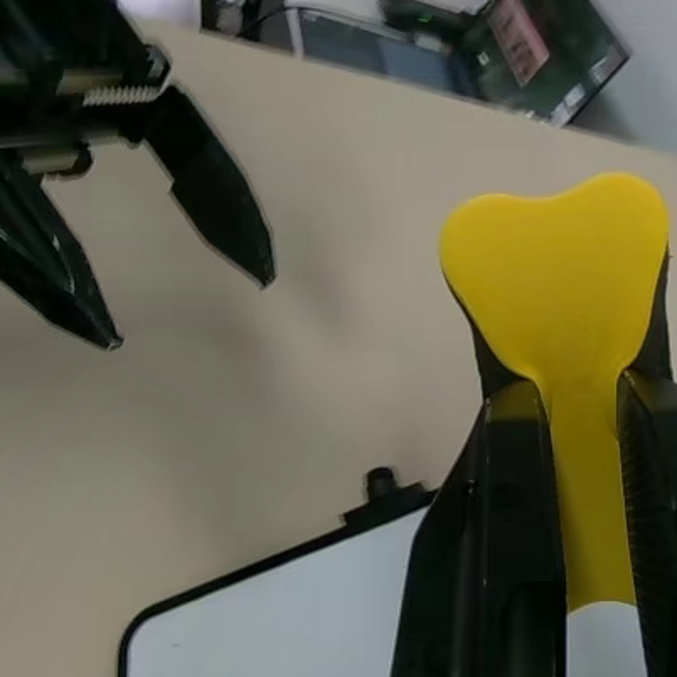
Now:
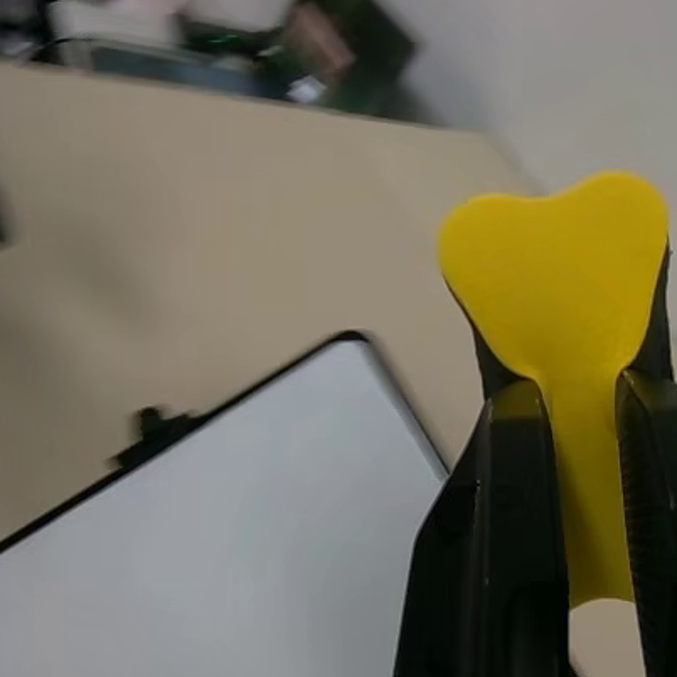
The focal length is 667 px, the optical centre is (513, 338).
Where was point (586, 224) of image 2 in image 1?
moved
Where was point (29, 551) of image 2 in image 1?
[250, 590]
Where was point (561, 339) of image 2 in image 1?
moved
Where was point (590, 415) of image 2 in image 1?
moved
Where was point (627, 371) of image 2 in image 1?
on the gripper
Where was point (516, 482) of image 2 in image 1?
on the gripper
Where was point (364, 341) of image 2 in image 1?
hidden
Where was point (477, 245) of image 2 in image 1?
moved
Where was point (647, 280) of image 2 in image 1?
moved
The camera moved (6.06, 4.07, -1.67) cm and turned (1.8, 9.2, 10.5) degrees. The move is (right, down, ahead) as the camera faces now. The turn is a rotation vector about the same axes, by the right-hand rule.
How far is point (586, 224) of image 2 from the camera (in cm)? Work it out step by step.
Same point in image 1: it moved, so can't triangulate
Depth: about 10.0 cm
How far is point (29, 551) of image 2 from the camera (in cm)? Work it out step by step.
Same point in image 1: (250, 590)
Lens distortion: too large to triangulate
Depth: about 23.4 cm
